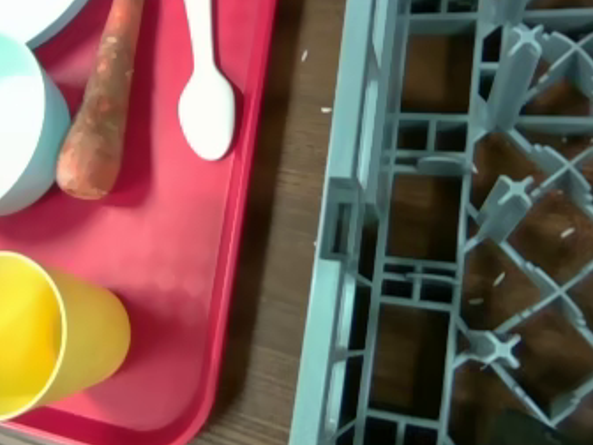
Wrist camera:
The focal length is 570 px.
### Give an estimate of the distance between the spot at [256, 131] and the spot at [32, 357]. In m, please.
Approximately 0.172 m.

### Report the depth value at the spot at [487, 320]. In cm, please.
Roughly 28.0 cm.

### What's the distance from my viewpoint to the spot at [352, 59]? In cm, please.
The depth is 21.2 cm.

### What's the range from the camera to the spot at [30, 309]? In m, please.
Looks like 0.288 m.

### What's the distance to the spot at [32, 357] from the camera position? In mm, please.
Roughly 291 mm from the viewpoint.

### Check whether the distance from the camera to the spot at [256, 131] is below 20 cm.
No.

